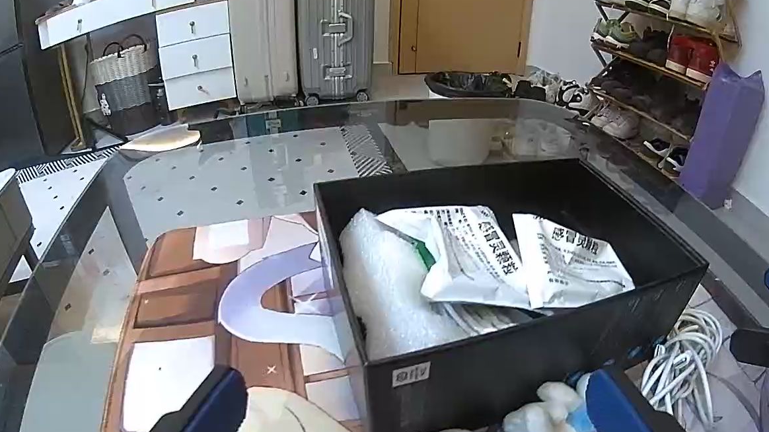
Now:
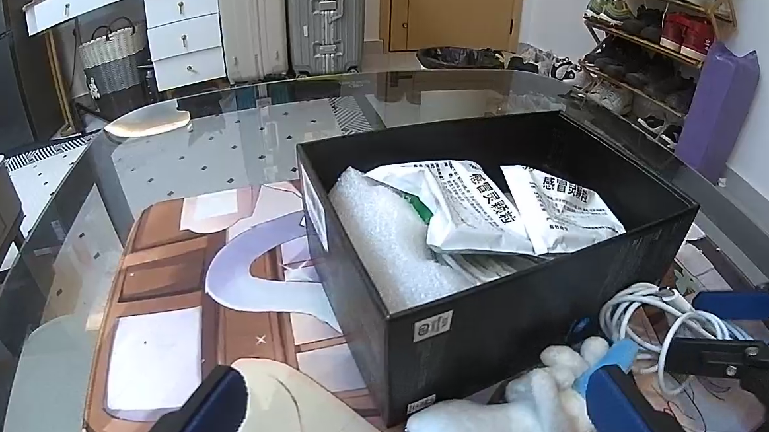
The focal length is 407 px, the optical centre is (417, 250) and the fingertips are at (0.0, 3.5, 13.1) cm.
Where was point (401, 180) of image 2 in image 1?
[409, 226]
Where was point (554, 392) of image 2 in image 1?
[548, 426]
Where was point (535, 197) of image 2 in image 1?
[540, 249]
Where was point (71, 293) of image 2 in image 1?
[80, 308]
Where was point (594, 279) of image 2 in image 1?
[589, 331]
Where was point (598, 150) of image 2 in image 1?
[616, 202]
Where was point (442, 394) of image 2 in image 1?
[432, 429]
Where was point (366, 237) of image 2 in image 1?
[368, 281]
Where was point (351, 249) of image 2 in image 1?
[348, 295]
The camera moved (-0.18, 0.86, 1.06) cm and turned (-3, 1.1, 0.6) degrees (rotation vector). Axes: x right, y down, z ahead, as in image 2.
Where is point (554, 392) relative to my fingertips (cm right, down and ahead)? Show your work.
Match in image 1: (548, 426)
Lens distortion: too large to triangulate
Estimated depth ~ 13.8 cm
Right of the camera ~ 5.1 cm
Down from the camera ~ 5.2 cm
Offset = (right, down, depth) - fingertips = (5.1, 5.2, 13.8) - (0.0, 3.5, 13.1) = (5.1, 1.7, 0.7) cm
Would the fingertips close on that exact spot? no
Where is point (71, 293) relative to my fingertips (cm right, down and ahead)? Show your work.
Match in image 1: (80, 308)
Lens distortion: too large to triangulate
Estimated depth ~ 19.9 cm
Right of the camera ~ -23.4 cm
Down from the camera ~ 2.9 cm
Offset = (right, down, depth) - fingertips = (-23.4, 2.9, 19.9) - (0.0, 3.5, 13.1) = (-23.4, -0.6, 6.8) cm
Would the fingertips close on that exact spot? no
